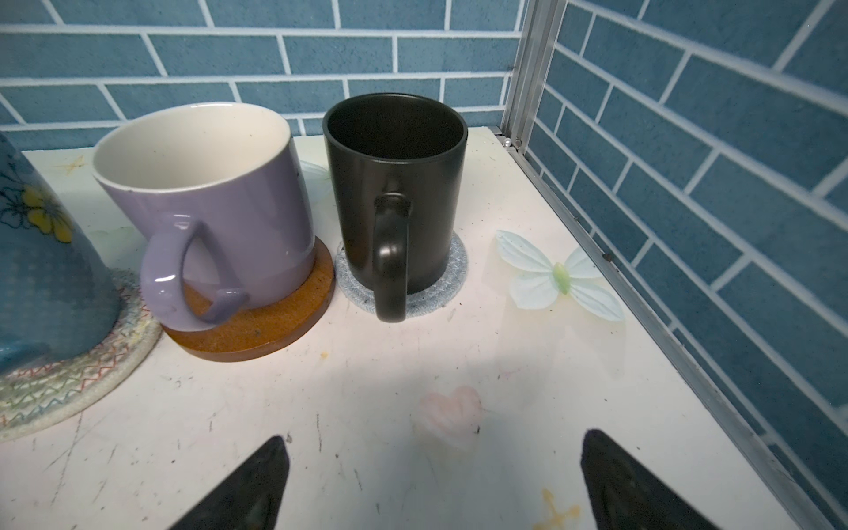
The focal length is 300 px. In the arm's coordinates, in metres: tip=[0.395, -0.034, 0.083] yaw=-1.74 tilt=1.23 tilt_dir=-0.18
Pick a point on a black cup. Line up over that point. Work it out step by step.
Black cup: at (395, 138)
Where the gripper would land: (421, 492)
Error right in the picture: about -0.027 m
Error up in the picture: about 0.180 m
Picture right, in the arm's axes = (cos(yaw), sin(yaw)) = (cos(-1.74), sin(-1.74)) = (-0.168, -0.986)
Picture up, in the arm's axes = (-sin(yaw), cos(yaw)) = (0.986, -0.168)
Move = error right * picture right + error up * picture up = -0.027 * (-0.168, -0.986) + 0.180 * (0.986, -0.168) = (0.182, -0.004) m
New position = tip + move = (0.395, -0.034) + (0.182, -0.004) = (0.577, -0.038) m
Length of the move = sqrt(0.182^2 + (-0.004)^2) = 0.182 m
Lined up already (within 0.02 m)? 0.182 >= 0.02, so no
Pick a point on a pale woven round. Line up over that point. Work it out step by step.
Pale woven round: at (422, 302)
Where the gripper would land: (421, 492)
Error right in the picture: about -0.003 m
Error up in the picture: about 0.105 m
Picture right, in the arm's axes = (cos(yaw), sin(yaw)) = (cos(-1.74), sin(-1.74)) = (-0.168, -0.986)
Picture up, in the arm's axes = (-sin(yaw), cos(yaw)) = (0.986, -0.168)
Move = error right * picture right + error up * picture up = -0.003 * (-0.168, -0.986) + 0.105 * (0.986, -0.168) = (0.104, -0.015) m
New position = tip + move = (0.395, -0.034) + (0.104, -0.015) = (0.499, -0.049) m
Length of the move = sqrt(0.104^2 + (-0.015)^2) = 0.105 m
Lined up already (within 0.02 m)? 0.105 >= 0.02, so no
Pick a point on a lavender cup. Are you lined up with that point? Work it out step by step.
Lavender cup: at (198, 168)
Where the gripper would land: (421, 492)
Error right in the picture: about -0.146 m
Error up in the picture: about 0.141 m
Picture right, in the arm's axes = (cos(yaw), sin(yaw)) = (cos(-1.74), sin(-1.74)) = (-0.168, -0.986)
Picture up, in the arm's axes = (-sin(yaw), cos(yaw)) = (0.986, -0.168)
Move = error right * picture right + error up * picture up = -0.146 * (-0.168, -0.986) + 0.141 * (0.986, -0.168) = (0.164, 0.120) m
New position = tip + move = (0.395, -0.034) + (0.164, 0.120) = (0.559, 0.086) m
Length of the move = sqrt(0.164^2 + 0.120^2) = 0.203 m
Lined up (within 0.02 m)? 0.203 >= 0.02, so no
